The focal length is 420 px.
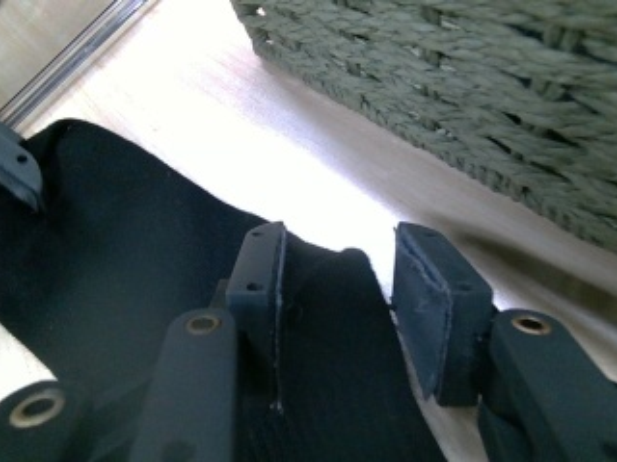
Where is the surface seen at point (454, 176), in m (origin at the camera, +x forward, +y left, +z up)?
(0.124, -0.043, 0.016)

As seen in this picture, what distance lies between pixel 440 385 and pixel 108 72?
0.677ft

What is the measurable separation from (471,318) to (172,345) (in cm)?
4.8

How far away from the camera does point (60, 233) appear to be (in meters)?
0.161

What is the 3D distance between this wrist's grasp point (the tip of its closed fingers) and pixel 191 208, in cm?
5.7

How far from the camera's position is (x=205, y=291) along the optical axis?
119 millimetres

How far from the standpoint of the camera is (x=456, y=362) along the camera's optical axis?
0.071 meters

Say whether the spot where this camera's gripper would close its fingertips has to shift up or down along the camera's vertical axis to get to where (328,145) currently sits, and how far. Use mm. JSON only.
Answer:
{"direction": "up", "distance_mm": 37}

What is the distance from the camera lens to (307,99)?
154mm

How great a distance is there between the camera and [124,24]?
0.705ft

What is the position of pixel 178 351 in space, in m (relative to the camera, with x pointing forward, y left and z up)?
(0.063, 0.020, -0.018)

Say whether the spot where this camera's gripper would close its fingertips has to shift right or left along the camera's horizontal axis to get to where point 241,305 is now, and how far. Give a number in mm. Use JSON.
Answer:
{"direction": "left", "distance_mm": 19}

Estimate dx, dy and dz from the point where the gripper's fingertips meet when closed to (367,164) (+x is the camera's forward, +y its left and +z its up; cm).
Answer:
(2.2, -1.1, 2.9)

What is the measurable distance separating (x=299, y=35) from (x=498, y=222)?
8.3 cm

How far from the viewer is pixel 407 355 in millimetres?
89

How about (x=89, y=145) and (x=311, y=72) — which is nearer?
(x=311, y=72)

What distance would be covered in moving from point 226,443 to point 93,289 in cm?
11.0

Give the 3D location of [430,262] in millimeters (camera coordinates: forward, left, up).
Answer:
(78, -23, -6)

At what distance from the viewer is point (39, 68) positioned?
8.83 inches

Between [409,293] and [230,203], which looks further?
[230,203]

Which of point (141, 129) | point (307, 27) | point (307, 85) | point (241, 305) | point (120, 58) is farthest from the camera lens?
point (120, 58)

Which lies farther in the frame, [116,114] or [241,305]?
[116,114]

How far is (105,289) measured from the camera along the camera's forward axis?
13.6 centimetres

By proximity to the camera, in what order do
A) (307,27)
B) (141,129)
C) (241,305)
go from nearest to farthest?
(241,305)
(307,27)
(141,129)

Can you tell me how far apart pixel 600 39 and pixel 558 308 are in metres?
0.063

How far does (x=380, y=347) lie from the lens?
9.1 cm

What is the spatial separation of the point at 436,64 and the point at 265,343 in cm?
7.2
